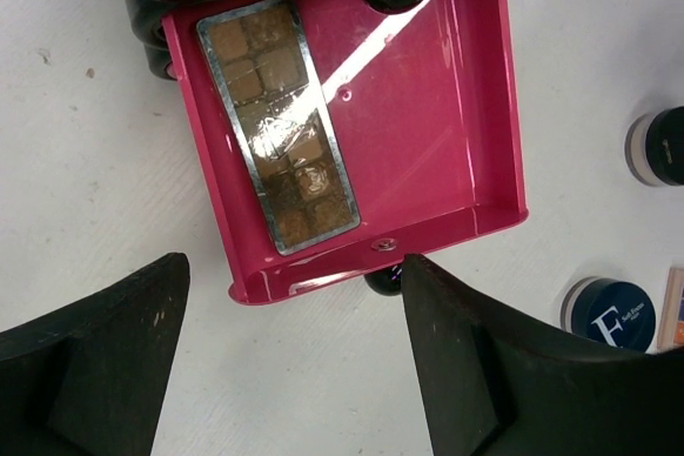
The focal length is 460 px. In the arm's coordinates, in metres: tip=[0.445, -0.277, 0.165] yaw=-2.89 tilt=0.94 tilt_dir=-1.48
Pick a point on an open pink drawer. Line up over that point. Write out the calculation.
Open pink drawer: pixel (437, 101)
Where the gripper would land: (261, 250)
Error right in the image ≈ 0.101 m
Error up in the image ≈ 0.085 m
Image right, in the arm's axes = (cos(yaw), sin(yaw)) = (cos(-2.89), sin(-2.89)) = (-0.969, -0.249)
Image up, in the arm's axes = (-sin(yaw), cos(yaw)) = (0.249, -0.969)
Move = error right × image right + error up × image up = 0.101 × (-0.969, -0.249) + 0.085 × (0.249, -0.969) = (-0.077, -0.108) m
New position = tip + move = (0.445, -0.277) + (-0.077, -0.108) = (0.368, -0.385) m
Length of the move = √((-0.077)² + (-0.108)²) = 0.133 m
Already lined up (within 0.02 m)? 0.133 ≥ 0.02, so no
